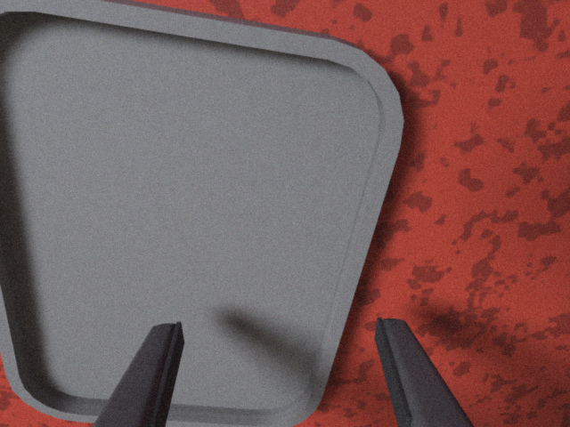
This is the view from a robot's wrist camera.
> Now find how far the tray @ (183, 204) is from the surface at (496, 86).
10.1 cm
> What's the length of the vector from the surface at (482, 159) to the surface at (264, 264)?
8.0 cm
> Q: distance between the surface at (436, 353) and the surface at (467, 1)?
13.5 cm
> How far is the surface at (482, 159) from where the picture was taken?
13.9 cm
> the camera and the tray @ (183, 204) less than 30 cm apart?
yep
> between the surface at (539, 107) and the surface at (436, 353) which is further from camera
the surface at (436, 353)
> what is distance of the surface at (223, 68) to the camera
11.9 cm
